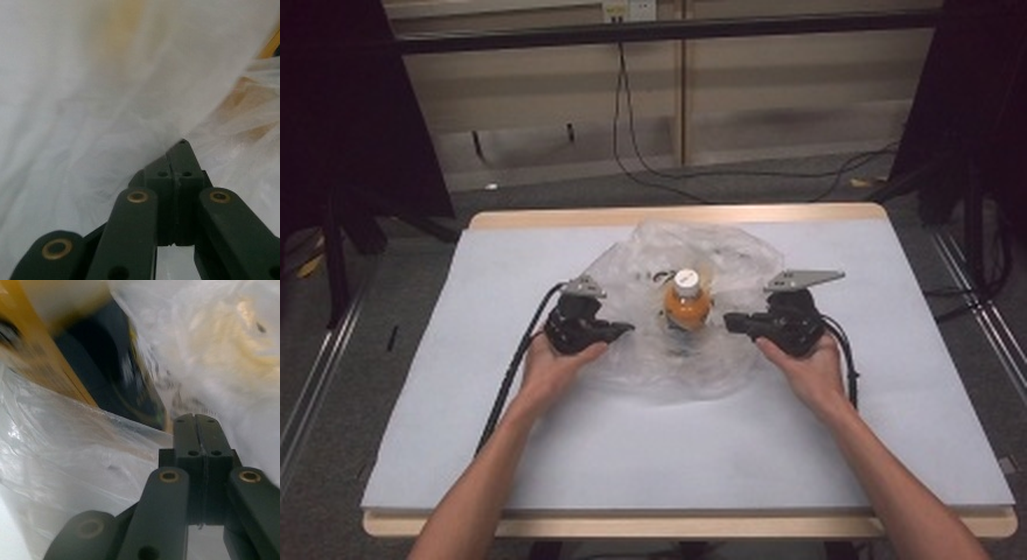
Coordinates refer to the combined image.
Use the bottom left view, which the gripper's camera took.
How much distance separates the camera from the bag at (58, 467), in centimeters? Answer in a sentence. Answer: From the viewpoint of this photo, the bag at (58, 467) is 17.3 centimeters away.
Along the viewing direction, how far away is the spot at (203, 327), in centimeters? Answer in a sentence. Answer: The range from the camera to the spot at (203, 327) is 23.1 centimeters.
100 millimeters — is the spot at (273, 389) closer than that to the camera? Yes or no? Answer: no
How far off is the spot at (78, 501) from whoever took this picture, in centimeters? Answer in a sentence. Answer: The spot at (78, 501) lies at roughly 15.4 centimeters from the camera.
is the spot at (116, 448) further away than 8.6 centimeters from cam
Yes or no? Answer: yes
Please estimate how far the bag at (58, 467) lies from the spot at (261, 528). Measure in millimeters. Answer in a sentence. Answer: Going straight from the bag at (58, 467) to the spot at (261, 528) covers 145 millimeters.
